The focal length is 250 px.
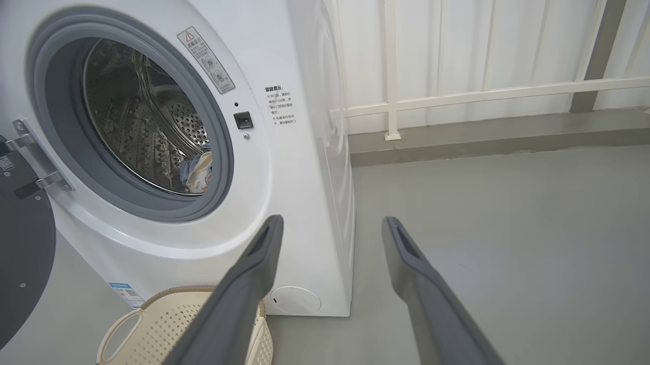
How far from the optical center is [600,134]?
96.2 cm

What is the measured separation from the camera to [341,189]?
51.5 centimetres

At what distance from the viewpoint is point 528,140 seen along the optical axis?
103.1cm

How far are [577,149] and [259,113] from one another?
4.388ft

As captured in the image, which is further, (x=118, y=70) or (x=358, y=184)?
(x=358, y=184)

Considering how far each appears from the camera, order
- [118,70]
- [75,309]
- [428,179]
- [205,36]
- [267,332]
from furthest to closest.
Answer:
[428,179] > [75,309] > [118,70] > [267,332] > [205,36]

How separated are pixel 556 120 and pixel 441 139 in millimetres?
539

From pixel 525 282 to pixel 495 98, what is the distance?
0.837 meters

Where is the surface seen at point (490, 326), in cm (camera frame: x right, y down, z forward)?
(32.8, 28.7, 48.0)

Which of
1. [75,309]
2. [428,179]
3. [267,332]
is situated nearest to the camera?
[267,332]

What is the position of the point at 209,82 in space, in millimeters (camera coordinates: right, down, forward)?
(-145, -125, 314)

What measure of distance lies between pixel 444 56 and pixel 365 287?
0.967 metres

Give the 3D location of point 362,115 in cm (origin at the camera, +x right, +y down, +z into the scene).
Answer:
(17.3, -30.0, 113.8)

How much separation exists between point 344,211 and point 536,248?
20.45 inches

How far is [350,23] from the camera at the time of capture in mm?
963

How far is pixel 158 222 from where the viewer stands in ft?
1.537

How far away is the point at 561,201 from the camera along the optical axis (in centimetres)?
75.7

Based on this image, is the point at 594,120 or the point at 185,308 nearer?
the point at 185,308

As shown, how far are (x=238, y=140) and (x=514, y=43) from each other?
1194 mm

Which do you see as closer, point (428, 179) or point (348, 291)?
point (348, 291)

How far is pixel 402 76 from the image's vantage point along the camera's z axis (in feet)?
3.520

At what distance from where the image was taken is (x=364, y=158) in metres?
1.117

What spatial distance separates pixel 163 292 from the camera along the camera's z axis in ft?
1.698
